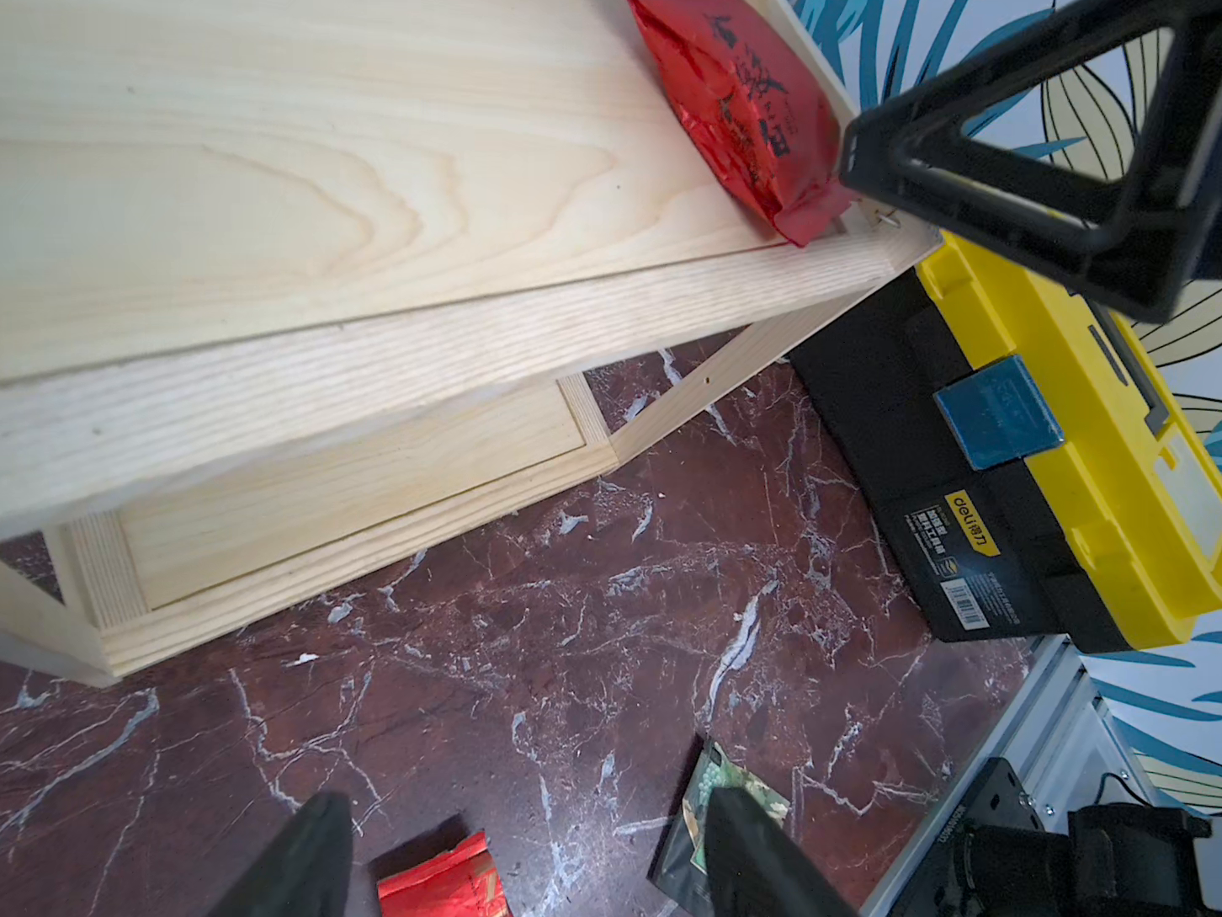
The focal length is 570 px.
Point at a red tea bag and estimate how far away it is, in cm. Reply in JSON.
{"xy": [756, 117], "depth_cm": 17.6}
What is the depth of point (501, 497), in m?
0.34
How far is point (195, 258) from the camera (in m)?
0.11
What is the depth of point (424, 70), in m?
0.15
